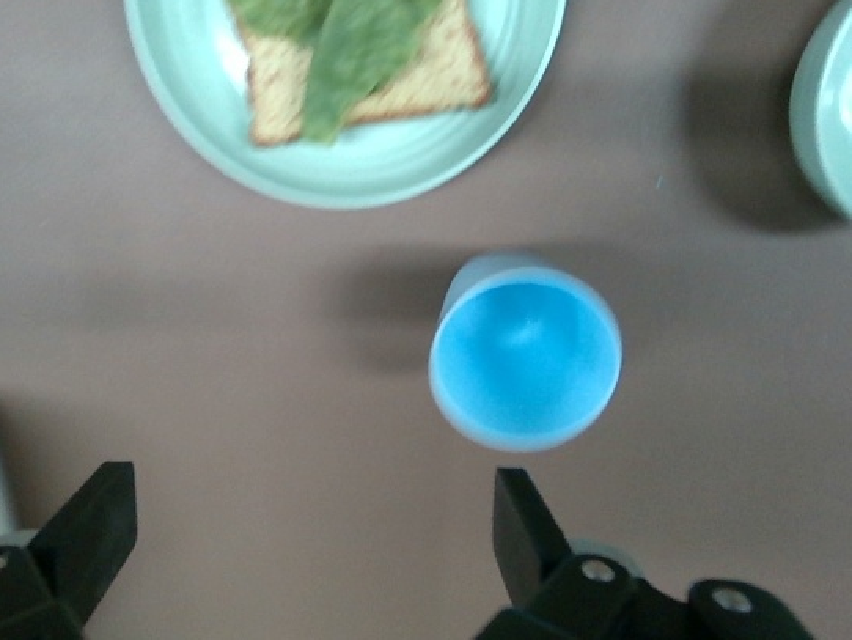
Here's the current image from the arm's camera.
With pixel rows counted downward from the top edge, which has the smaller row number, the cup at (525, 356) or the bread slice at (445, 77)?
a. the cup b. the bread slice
b.

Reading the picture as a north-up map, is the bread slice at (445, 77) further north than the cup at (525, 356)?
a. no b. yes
b.

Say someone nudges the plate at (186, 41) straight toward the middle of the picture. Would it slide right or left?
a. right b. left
a.

